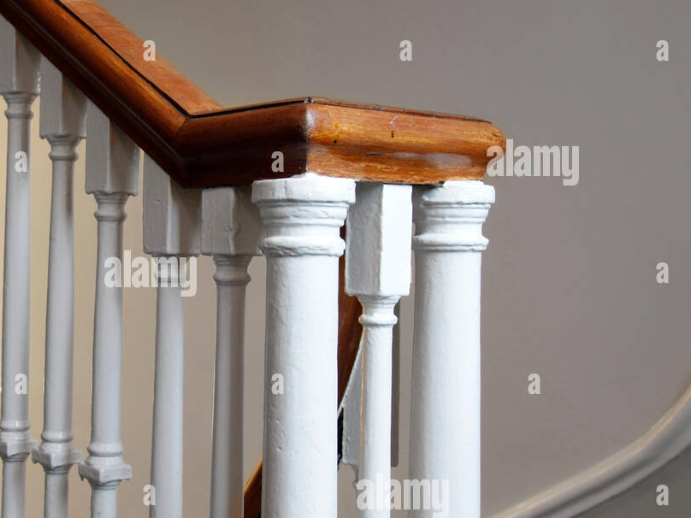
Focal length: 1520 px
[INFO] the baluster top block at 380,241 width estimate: 0.05 metres
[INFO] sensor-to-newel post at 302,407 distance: 1.26 metres
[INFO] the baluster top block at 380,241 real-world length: 0.09 metres
